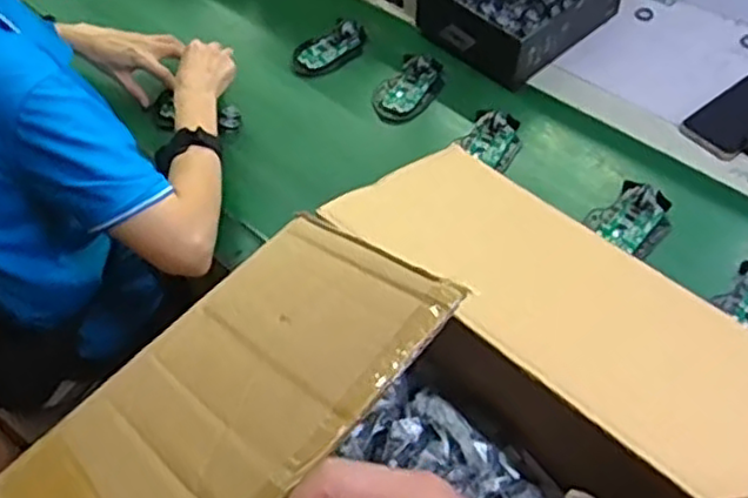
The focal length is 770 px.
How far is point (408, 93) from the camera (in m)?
1.03
